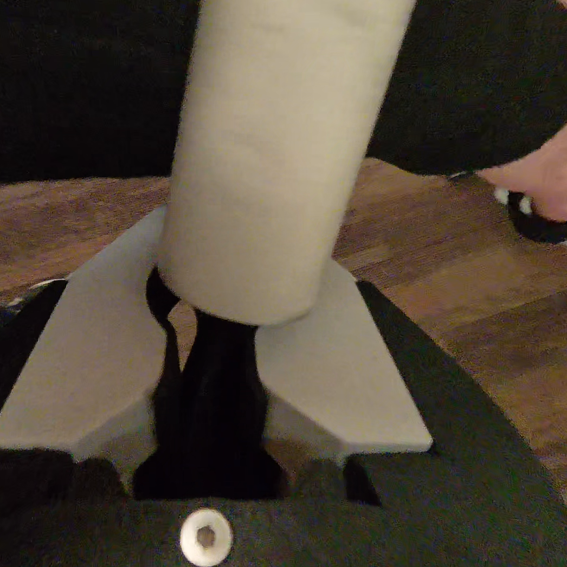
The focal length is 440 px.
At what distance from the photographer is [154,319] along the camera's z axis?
0.268ft

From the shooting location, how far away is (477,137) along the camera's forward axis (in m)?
0.14

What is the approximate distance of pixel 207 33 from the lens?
0.06 m

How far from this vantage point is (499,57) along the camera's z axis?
0.390ft

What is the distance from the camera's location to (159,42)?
6.9cm

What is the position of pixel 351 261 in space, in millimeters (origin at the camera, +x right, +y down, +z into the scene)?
(189, -85, 1379)

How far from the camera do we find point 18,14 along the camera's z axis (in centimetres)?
5.4

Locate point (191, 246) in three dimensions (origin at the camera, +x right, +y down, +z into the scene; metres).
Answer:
(-0.016, -0.007, 0.071)

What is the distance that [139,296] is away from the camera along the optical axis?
0.282ft

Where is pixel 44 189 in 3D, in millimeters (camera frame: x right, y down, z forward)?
(-739, -297, 1214)

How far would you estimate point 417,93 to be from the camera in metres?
0.11

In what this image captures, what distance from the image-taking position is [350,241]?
1.39 meters
